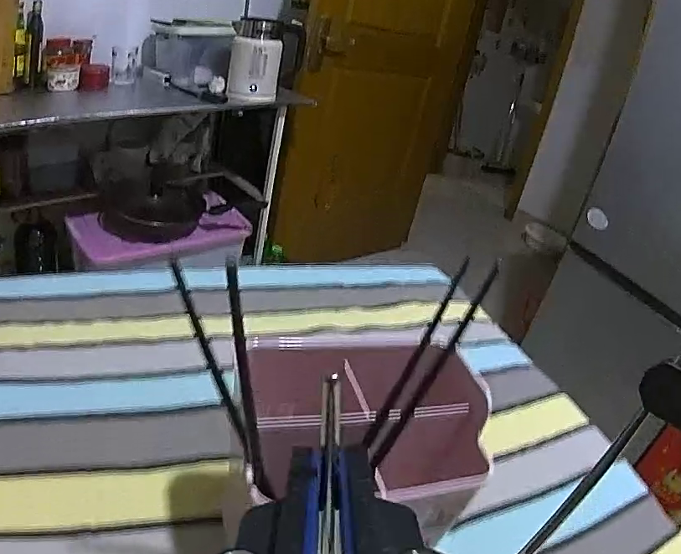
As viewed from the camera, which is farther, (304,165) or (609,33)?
(609,33)

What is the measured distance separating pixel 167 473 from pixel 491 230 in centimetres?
281.2

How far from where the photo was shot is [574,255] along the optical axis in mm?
1244

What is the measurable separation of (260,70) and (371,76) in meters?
0.547

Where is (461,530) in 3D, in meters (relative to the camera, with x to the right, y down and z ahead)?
(0.096, 0.195, 0.359)

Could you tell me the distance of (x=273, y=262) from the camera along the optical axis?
1689 mm

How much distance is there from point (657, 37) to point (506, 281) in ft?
5.192

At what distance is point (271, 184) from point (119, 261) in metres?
0.530

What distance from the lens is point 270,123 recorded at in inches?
59.71

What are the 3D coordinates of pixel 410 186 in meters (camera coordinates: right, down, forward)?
(0.305, -0.400, 2.238)

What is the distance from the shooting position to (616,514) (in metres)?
0.387

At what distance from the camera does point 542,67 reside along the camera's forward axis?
12.169 feet

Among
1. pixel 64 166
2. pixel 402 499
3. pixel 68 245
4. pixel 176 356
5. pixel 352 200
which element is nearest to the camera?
pixel 402 499

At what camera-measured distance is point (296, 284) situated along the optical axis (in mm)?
635

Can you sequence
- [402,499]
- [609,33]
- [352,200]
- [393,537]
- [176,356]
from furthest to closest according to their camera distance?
[609,33], [352,200], [176,356], [402,499], [393,537]

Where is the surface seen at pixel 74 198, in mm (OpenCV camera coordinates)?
(-787, -250, 1386)

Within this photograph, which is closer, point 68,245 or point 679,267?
point 679,267

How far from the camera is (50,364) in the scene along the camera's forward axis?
1.348 ft

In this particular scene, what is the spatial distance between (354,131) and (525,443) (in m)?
1.544

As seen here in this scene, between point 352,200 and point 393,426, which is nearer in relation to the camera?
point 393,426

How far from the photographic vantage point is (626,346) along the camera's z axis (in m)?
1.156

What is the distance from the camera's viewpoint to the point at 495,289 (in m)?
2.310

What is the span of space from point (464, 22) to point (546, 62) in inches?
86.82
